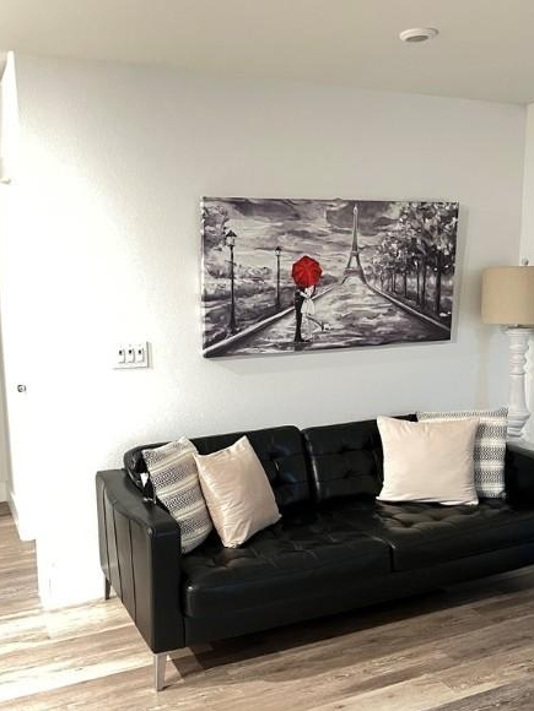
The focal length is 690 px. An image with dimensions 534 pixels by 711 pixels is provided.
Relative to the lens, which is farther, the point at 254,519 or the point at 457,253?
the point at 457,253

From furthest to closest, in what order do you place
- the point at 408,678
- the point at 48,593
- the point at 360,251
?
1. the point at 360,251
2. the point at 48,593
3. the point at 408,678

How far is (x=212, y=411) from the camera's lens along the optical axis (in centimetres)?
357

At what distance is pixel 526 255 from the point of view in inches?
172

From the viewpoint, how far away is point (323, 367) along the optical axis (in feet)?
12.6

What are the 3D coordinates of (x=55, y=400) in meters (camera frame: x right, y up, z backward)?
(-0.99, -0.21, -3.20)

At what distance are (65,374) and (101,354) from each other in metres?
0.19

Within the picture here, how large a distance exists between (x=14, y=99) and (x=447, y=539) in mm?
2741

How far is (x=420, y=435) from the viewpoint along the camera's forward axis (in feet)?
11.6

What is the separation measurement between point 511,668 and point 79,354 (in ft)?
7.60

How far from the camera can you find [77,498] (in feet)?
10.8

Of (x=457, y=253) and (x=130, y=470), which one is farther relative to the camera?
(x=457, y=253)

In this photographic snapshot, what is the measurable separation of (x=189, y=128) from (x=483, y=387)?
2.39 meters

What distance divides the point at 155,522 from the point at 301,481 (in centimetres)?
108

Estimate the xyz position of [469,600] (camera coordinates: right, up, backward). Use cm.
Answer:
(99, -120, -335)

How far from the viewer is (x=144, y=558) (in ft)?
8.50

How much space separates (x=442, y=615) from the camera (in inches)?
126

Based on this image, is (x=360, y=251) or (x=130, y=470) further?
(x=360, y=251)

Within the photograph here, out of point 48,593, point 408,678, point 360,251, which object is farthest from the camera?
point 360,251

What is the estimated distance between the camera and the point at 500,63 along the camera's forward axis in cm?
338

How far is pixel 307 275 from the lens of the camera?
369 cm

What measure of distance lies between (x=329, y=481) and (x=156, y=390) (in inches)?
39.0

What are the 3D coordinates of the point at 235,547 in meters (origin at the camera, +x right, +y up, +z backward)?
(-0.14, -0.82, -2.91)
